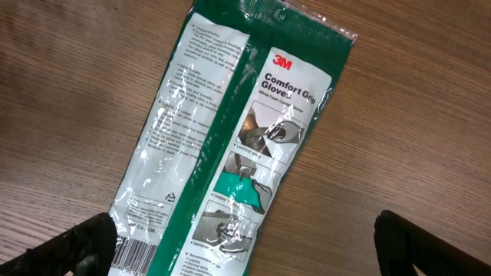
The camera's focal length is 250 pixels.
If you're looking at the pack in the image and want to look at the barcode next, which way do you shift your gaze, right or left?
left
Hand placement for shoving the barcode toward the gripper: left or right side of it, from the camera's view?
left
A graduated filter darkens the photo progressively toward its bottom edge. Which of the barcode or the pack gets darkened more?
the barcode
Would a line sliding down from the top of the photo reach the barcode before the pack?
no
